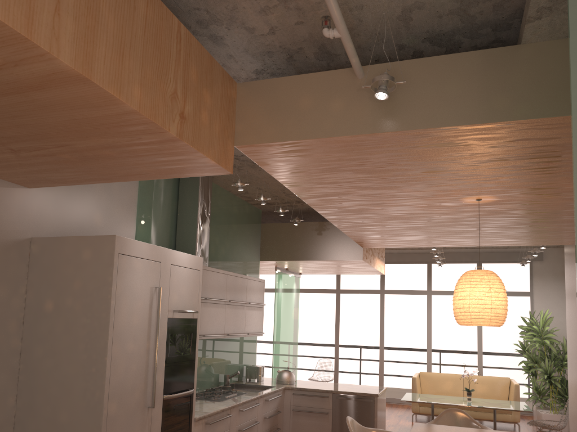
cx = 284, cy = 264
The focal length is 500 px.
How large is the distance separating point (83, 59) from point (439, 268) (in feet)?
32.8

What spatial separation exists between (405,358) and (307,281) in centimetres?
283

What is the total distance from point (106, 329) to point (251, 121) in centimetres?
161

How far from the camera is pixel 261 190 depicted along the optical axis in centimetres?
642

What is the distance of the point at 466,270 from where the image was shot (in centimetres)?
1068

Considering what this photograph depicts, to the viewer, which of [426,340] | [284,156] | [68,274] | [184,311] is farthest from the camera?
[426,340]

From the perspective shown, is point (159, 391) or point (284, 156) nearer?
point (284, 156)

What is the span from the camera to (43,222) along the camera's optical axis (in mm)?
3624

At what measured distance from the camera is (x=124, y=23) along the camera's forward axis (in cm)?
202

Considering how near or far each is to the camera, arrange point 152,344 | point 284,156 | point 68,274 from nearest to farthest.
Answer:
1. point 284,156
2. point 68,274
3. point 152,344

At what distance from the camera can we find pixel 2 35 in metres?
1.56

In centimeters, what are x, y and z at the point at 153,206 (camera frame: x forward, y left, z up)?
(490, 129, 57)

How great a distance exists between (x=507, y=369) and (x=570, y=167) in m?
8.01

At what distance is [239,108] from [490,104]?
142 centimetres

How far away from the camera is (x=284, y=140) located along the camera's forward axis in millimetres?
2900

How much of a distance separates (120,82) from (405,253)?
9709mm

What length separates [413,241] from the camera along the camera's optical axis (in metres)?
6.29

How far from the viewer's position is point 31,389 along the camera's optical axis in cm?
336

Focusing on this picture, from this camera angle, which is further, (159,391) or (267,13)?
(159,391)

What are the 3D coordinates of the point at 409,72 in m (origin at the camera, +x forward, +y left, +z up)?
(2.70, -0.68, 1.04)

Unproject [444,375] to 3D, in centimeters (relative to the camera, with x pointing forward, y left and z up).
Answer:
(943, -303, -211)

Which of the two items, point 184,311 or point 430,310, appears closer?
point 184,311

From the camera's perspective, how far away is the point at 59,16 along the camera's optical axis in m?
1.69
